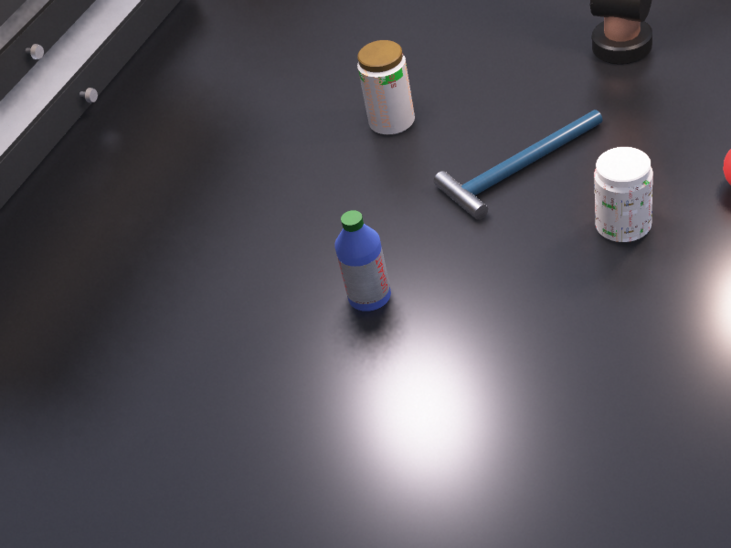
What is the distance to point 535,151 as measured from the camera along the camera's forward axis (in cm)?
181.4

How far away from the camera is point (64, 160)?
2043 millimetres

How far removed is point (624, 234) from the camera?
1653mm

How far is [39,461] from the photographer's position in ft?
5.117

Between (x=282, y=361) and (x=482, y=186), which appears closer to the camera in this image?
(x=282, y=361)

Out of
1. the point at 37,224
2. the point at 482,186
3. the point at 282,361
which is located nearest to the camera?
the point at 282,361

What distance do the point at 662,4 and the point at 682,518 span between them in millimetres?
1097

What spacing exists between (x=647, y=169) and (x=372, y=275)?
0.417 meters

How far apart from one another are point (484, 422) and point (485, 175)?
466mm

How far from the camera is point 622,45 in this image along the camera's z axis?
1.955 metres

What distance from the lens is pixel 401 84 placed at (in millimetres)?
1874

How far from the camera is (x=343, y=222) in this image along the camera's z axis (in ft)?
5.140

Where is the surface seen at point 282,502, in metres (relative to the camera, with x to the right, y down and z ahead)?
(-0.106, 0.294, 1.447)

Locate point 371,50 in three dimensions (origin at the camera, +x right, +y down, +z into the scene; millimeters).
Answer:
(10, -371, 1869)

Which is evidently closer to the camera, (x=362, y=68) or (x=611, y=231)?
(x=611, y=231)

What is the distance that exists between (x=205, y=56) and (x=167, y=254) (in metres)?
0.556

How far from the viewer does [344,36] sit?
7.142 ft
